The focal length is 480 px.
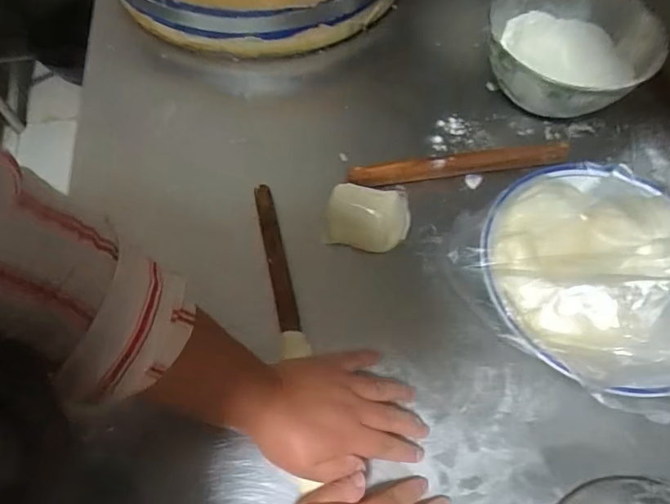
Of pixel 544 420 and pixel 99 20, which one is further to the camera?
pixel 99 20

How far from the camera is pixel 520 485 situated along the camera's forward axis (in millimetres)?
421

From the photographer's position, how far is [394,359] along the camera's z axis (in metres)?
0.477

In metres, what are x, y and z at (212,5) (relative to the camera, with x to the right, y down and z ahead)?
(-0.153, -0.309, 0.598)

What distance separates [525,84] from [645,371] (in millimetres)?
335

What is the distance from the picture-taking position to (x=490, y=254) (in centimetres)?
42.6

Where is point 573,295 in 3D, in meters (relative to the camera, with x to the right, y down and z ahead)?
(0.189, 0.034, 0.375)

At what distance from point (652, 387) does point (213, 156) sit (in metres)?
0.542

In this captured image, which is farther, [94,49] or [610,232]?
[94,49]

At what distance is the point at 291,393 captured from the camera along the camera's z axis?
1.282ft

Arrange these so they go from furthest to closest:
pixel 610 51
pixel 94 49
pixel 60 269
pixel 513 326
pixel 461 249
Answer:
pixel 94 49, pixel 610 51, pixel 461 249, pixel 513 326, pixel 60 269

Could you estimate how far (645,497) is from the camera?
1.296ft

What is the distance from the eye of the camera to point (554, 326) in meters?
0.378

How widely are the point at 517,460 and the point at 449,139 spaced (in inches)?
14.70

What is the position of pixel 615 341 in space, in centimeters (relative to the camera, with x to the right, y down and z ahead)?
(21.5, 6.8, 36.4)

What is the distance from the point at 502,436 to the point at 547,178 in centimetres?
25.1

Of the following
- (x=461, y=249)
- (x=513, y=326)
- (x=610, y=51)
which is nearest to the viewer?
(x=513, y=326)

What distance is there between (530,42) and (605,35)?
86 millimetres

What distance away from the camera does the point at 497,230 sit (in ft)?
1.427

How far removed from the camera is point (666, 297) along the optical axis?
0.351 metres

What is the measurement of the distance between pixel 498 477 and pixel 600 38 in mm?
532

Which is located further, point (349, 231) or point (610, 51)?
point (610, 51)

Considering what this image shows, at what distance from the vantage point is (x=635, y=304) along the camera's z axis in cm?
35.9
